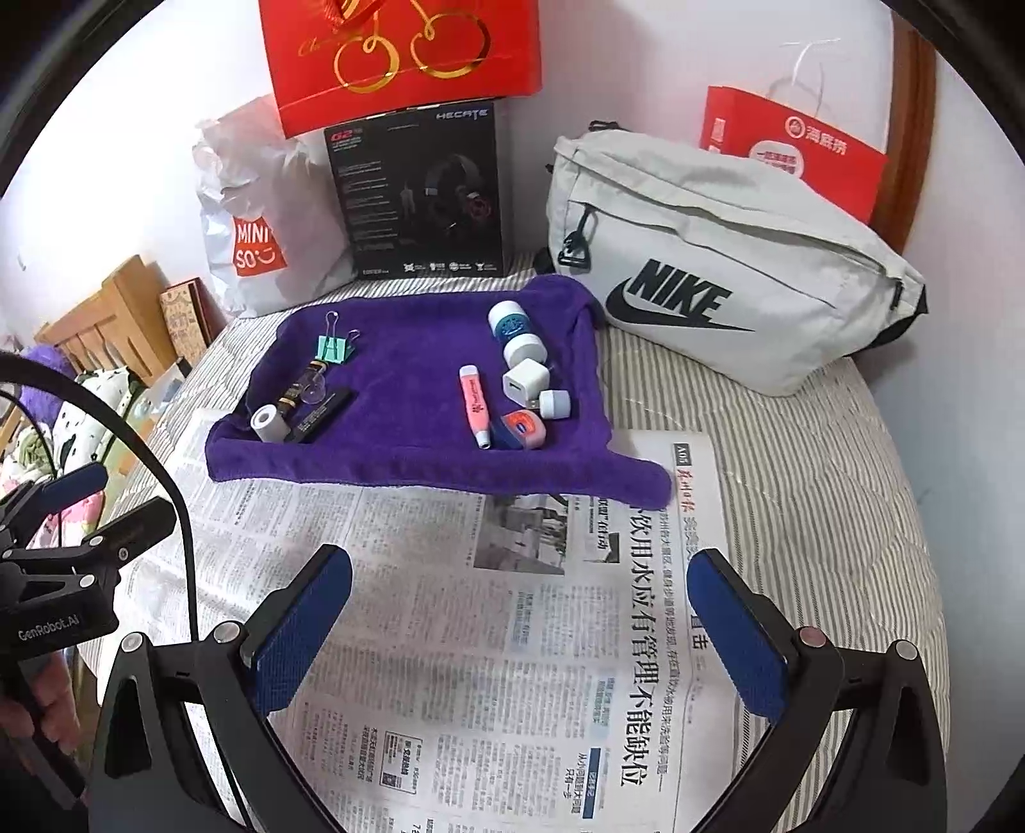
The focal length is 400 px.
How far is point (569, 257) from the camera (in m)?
0.361
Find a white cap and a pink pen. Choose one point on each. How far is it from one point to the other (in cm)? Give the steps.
White cap: at (524, 348), depth ≈ 33.2 cm
Pink pen: at (478, 418), depth ≈ 31.0 cm
Gap across the image ≈ 7.1 cm
Depth gap = 33.2 − 31.0 = 2.2 cm
Distance = √(gap across the image² + depth gap²) = √(7.1² + 2.2²) = 7.4 cm
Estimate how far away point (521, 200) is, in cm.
46.9
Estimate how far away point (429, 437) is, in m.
0.314
